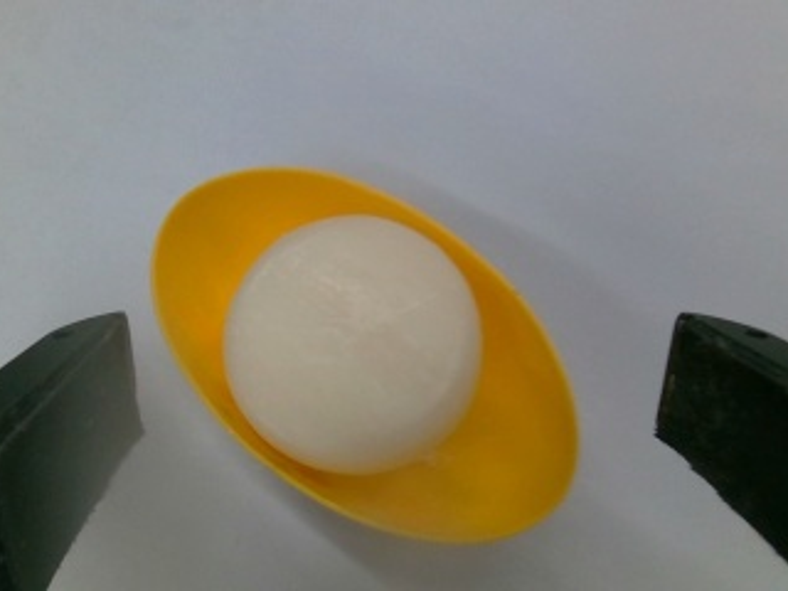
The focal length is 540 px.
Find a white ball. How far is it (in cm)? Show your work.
Location: (353, 328)
Edge pixels: (352, 217), (352, 471)
Apparent size = 471 - 217 = 254 px
Physical size ~ 6.4 cm
Depth = focal length * physical size / apparent size = 540 * 6.4 / 254 = 13.6 cm
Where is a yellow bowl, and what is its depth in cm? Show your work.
Location: (486, 486)
Edge pixels: (177, 204), (554, 505)
Apparent size = sqrt((554 - 177)**2 + (505 - 204)**2) = 482 px
Physical size ~ 13.1 cm
Depth = focal length * physical size / apparent size = 540 * 13.1 / 482 = 14.7 cm
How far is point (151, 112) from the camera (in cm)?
25.1
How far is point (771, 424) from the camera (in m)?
0.071
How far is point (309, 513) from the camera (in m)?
0.175
